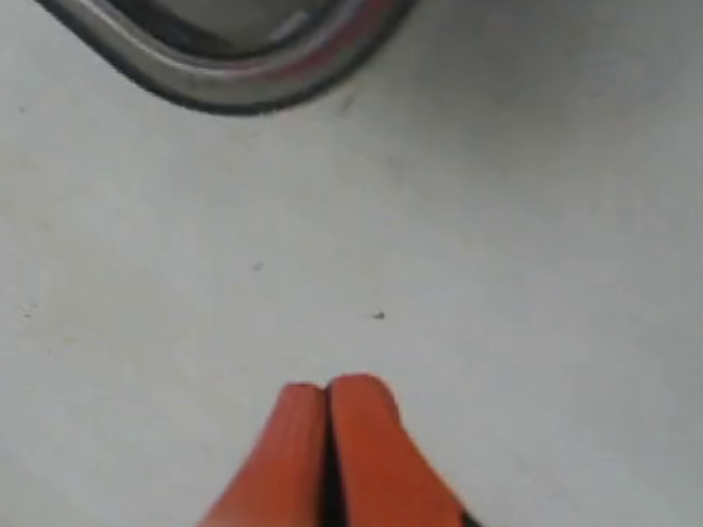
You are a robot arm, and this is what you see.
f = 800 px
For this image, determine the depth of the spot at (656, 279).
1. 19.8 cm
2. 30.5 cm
1
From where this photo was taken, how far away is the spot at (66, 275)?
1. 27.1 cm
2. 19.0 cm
1
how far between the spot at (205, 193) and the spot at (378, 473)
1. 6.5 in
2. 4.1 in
1
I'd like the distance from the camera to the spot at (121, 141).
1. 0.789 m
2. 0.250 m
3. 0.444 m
2
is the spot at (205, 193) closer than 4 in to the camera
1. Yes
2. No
2
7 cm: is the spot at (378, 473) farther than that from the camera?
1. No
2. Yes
2
